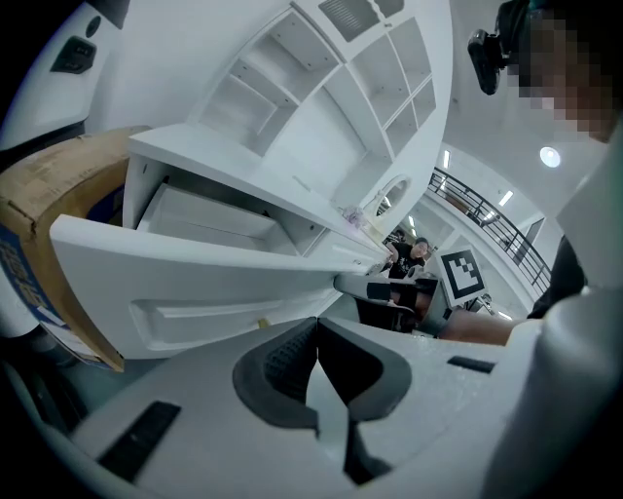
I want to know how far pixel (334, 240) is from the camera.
16.4 in
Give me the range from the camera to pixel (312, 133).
27.6 in
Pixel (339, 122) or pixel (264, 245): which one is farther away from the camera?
Pixel (339, 122)
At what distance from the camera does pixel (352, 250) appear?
21.4 in
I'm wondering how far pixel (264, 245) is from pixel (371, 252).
19.6 in
